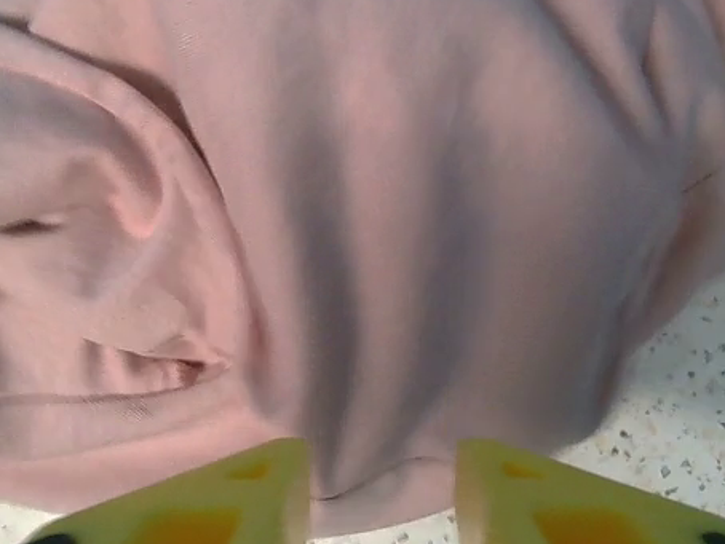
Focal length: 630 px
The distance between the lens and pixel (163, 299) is 15.6 cm.
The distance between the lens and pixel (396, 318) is 14.5 cm.
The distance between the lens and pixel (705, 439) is 17.4 cm.
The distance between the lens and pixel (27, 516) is 21.4 cm.
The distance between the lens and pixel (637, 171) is 14.7 cm.
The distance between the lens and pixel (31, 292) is 16.1 cm.
